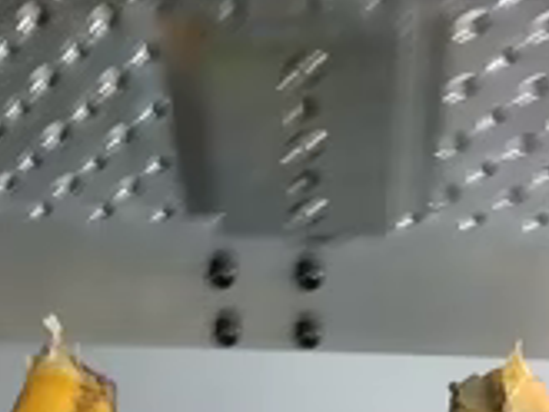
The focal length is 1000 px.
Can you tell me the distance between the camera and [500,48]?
27.9 centimetres

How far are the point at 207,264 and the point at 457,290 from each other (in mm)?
86

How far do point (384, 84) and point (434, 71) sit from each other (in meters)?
0.01

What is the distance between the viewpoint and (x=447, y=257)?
334mm

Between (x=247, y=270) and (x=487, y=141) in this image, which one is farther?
(x=247, y=270)

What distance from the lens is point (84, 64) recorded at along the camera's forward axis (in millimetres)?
290

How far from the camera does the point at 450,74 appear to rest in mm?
286

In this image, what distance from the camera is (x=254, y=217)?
1.070 feet

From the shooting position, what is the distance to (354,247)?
333 mm

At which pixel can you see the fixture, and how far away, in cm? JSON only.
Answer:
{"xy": [291, 131], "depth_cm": 30.2}

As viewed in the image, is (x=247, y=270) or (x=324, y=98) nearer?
(x=324, y=98)

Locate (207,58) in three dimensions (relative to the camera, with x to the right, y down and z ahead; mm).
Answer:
(-19, -42, 286)

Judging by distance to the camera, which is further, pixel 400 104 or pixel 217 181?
pixel 217 181

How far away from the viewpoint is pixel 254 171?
0.31 m

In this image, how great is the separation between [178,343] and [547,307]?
0.439 ft

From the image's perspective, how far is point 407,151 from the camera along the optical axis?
0.30 metres

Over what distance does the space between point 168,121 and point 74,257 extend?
7.0 cm

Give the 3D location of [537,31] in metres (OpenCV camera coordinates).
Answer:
(0.072, -0.047, 0.276)
